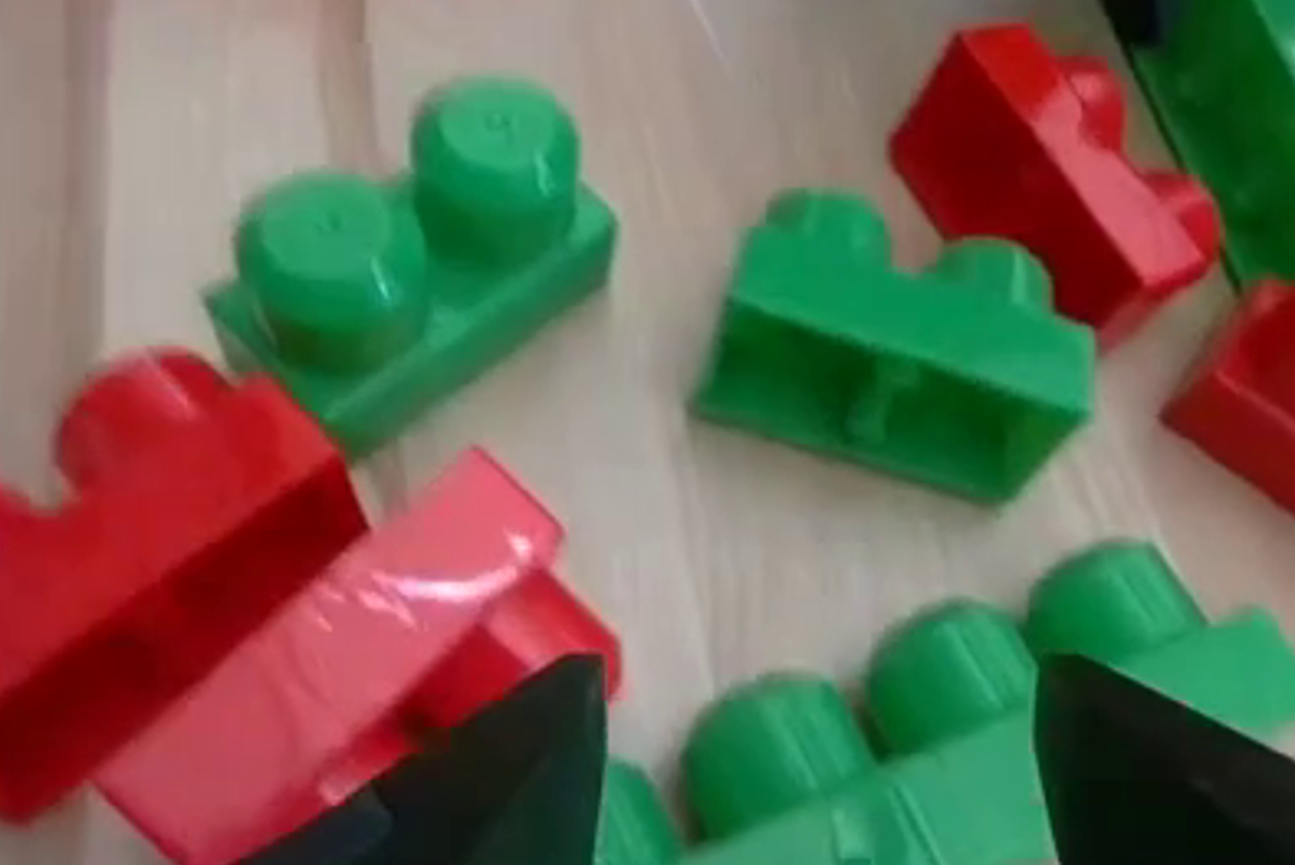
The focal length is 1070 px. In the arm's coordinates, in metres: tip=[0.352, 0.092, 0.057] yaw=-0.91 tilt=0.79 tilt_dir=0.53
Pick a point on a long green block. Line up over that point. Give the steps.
Long green block: pixel (862, 827)
Spot straight below the gripper: (755, 772)
Offset right in the picture ≈ 0.014 m
Offset up in the picture ≈ -0.007 m
Picture right, in the arm's axes = (cos(yaw), sin(yaw)) = (cos(-0.91), sin(-0.91)) = (0.614, -0.790)
Picture up, in the arm's axes = (-sin(yaw), cos(yaw)) = (0.790, 0.614)
Move = offset right · picture right + offset up · picture up = 0.014 · (0.614, -0.790) + (-0.007) · (0.790, 0.614) = (0.003, -0.015) m
New position = tip + move = (0.352, 0.092) + (0.003, -0.015) = (0.355, 0.077) m
Length of the move = √(0.003² + (-0.015)²) = 0.015 m
Lined up to begin with (within 0.02 m)? 0.015 < 0.02, so yes
